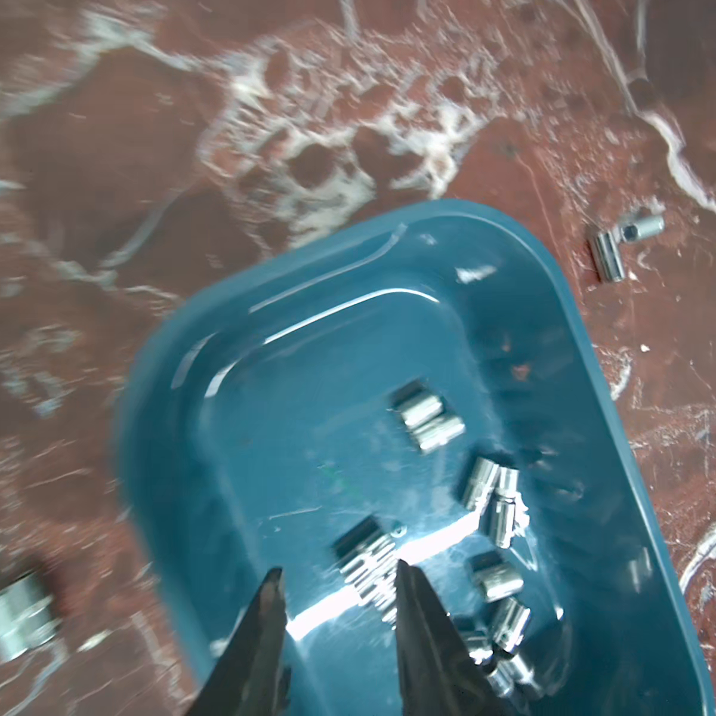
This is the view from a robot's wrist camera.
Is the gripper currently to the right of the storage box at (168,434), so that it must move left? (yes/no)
yes
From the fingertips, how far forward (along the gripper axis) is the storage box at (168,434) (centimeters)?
6.0 cm
